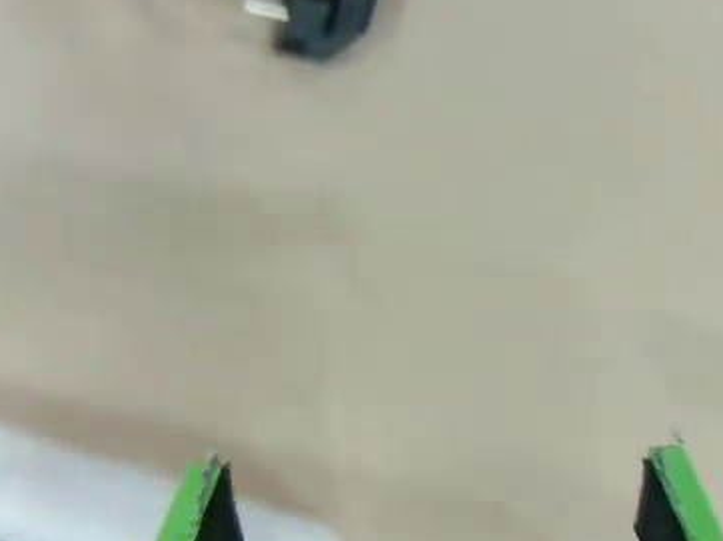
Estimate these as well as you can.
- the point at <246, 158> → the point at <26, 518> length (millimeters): 189
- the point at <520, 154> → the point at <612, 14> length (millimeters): 81
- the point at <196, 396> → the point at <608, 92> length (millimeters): 251
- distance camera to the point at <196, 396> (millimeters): 360
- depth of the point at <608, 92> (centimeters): 32.0
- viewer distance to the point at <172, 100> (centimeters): 33.6
